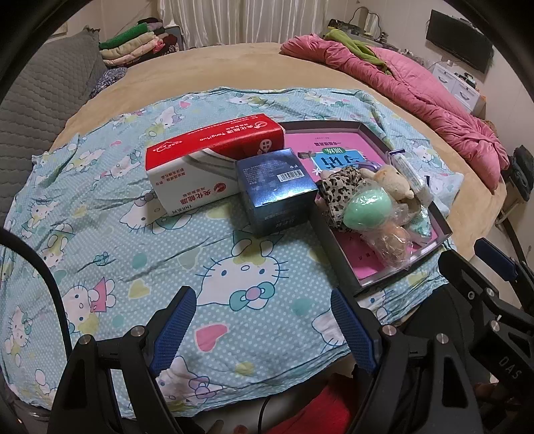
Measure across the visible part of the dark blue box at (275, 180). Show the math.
Real span ≈ 9.4 cm
Opposite edges: (267, 153), (289, 226)
Apparent span = √((289 - 267)² + (226 - 153)²) = 76 px
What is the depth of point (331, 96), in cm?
49.7
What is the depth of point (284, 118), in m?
0.41
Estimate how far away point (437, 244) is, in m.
0.23
